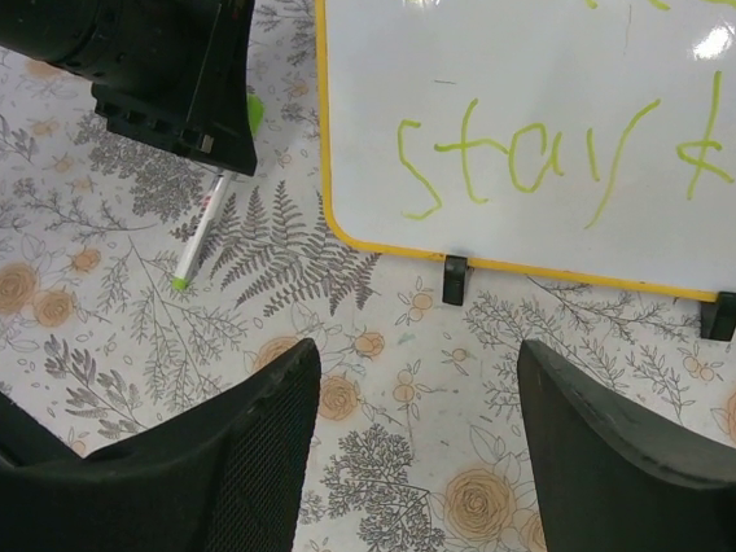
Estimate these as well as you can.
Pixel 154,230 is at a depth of 424 mm.
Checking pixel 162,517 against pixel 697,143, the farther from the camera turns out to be pixel 697,143.
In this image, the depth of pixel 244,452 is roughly 89 mm.
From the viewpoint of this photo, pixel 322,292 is 380 mm away.
